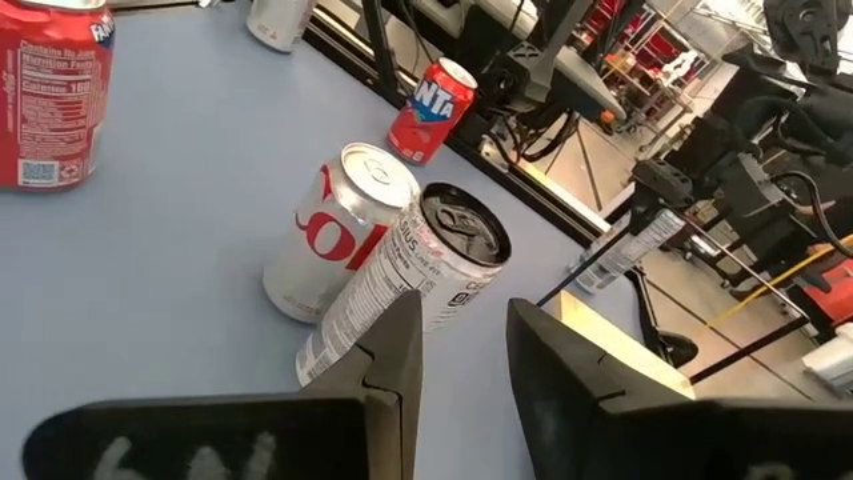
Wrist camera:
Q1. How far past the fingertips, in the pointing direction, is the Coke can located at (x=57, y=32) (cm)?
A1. 13.0 centimeters

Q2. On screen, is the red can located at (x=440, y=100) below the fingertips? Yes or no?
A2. No

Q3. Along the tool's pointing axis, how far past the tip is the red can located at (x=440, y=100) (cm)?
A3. 43.1 centimeters

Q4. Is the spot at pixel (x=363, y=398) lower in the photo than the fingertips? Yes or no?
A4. Yes

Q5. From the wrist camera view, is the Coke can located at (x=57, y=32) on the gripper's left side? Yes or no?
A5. Yes

